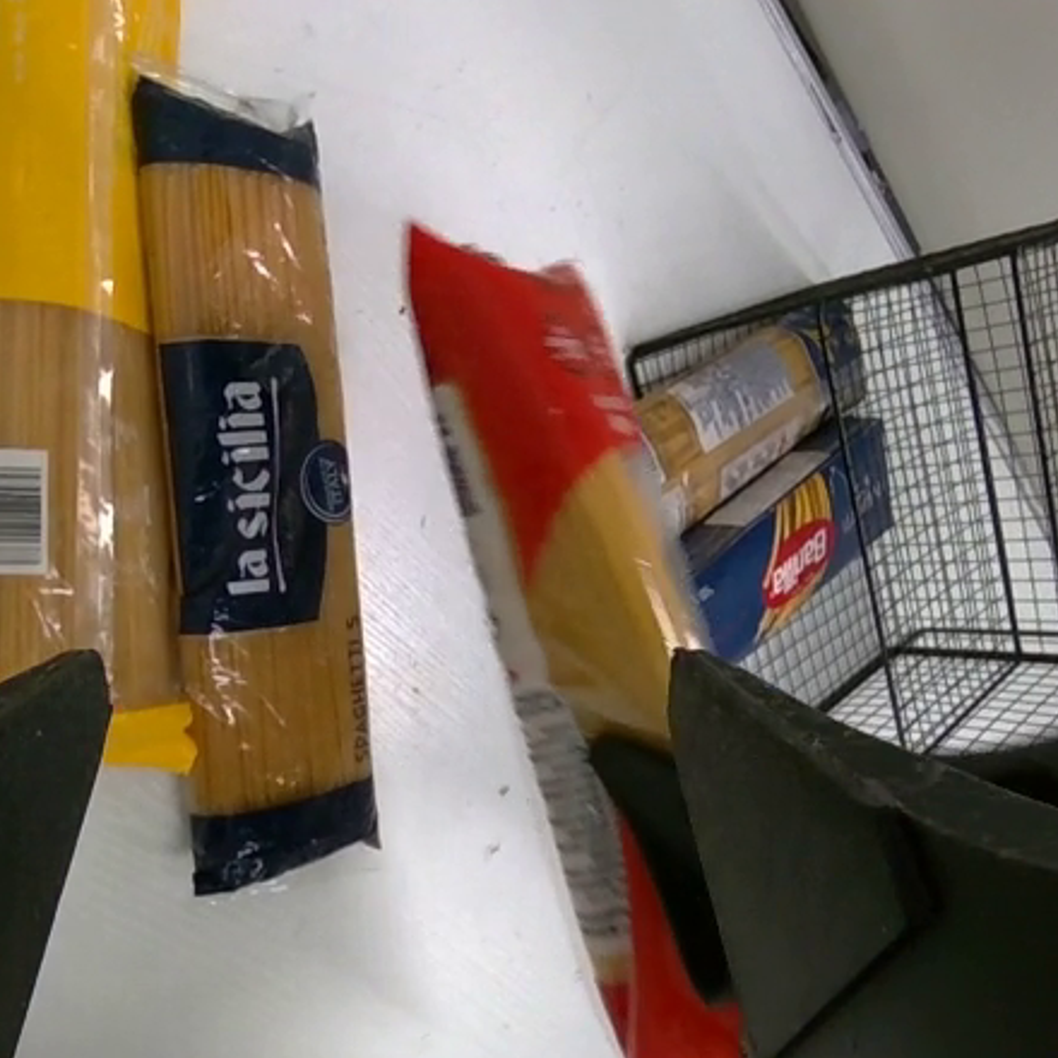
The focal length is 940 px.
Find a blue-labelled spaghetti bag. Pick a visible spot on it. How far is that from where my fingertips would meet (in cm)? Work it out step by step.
Where the fingertips would meet: at (380, 667), depth ≈ 14.9 cm
Blue-labelled spaghetti bag: at (270, 621), depth ≈ 33.2 cm
Forward = object depth − fingertip depth = 33.2 − 14.9 = 18.3 cm
Right of the fingertips ≈ -4.6 cm
Down from the fingertips ≈ 0.4 cm
Total distance = √(forward² + right² + down²) = √(18.3² + (-4.6)² + 0.4²) = 18.9 cm
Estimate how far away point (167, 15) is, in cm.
32.6
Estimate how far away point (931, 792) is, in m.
0.086
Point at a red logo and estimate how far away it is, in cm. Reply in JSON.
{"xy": [804, 551], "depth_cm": 48.6}
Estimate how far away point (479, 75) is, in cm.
43.3
